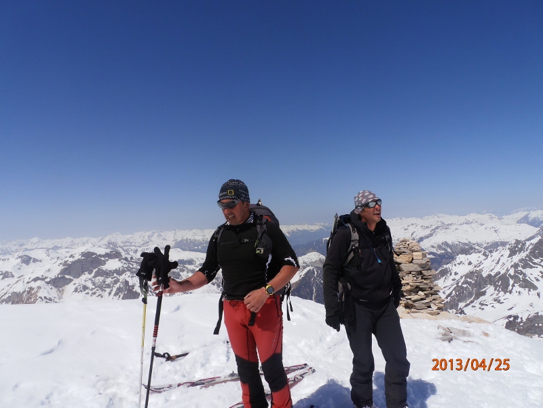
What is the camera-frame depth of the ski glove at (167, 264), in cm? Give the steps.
Edge pixels: (165, 246), (167, 287)
True span across the line of sight ≈ 25.7 cm
Apparent span = √((167 - 165)² + (287 - 246)²) = 41 px
Focal length ≈ 380 px
Distance = focal length · true span / apparent span = 380 · 25.7 / 41 = 238.2 cm
